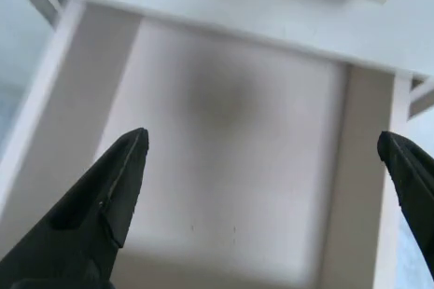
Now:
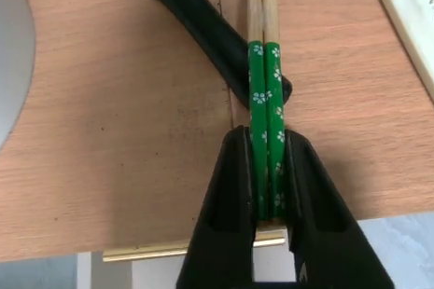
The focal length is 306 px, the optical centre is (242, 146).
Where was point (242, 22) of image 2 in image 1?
out of view
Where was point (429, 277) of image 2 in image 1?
[408, 280]
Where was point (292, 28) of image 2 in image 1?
out of view
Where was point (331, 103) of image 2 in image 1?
out of view
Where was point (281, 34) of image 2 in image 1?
out of view
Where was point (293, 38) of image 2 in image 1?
out of view
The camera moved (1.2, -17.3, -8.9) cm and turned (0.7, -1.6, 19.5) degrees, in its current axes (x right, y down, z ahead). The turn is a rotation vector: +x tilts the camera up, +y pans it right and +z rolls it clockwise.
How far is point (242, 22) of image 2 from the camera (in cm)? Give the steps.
Same point in image 1: out of view, so can't triangulate
Depth ≈ 17.5 cm
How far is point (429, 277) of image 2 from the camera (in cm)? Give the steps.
Same point in image 1: (408, 280)
Lens distortion: small
Corrected for the turn = (408, 280) rotated by (-0.7, 1.6, -19.5) degrees = (457, 221)
Disparity in y = 221 - 277 = -56 px
Pixels from centre = 221 - 146 = 75 px
Depth = (focal length · move down - pixels from centre · move ahead) / disparity = (306 · (-17.3) - 75 · (-8.9)) / (-56) = (-5293.8 - (-667.5)) / (-56) = -4626.3 / (-56) = 82.6 cm
